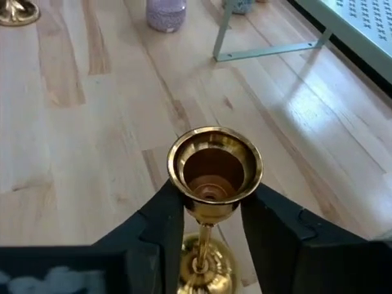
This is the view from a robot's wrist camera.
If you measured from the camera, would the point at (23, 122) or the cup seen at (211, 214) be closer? the cup seen at (211, 214)
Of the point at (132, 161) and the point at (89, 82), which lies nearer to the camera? the point at (132, 161)
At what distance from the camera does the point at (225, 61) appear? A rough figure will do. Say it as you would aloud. three hundred ninety-six millimetres
